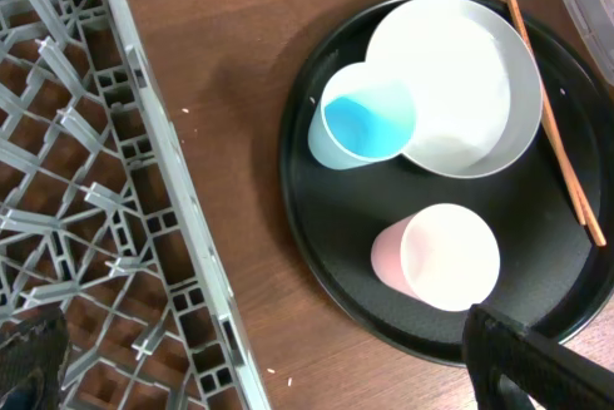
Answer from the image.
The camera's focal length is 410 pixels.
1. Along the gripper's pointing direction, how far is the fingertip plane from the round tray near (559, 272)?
24.7cm
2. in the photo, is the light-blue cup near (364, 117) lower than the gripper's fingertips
no
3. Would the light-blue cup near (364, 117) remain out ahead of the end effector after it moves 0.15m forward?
yes
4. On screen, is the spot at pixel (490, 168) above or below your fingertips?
above
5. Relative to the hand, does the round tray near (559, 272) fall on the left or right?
right
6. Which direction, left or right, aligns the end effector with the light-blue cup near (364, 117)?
right
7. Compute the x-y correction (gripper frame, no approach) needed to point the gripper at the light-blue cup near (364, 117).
right by 8.3cm, down by 3.1cm
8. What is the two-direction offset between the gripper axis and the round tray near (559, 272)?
right by 28.5cm, down by 17.9cm
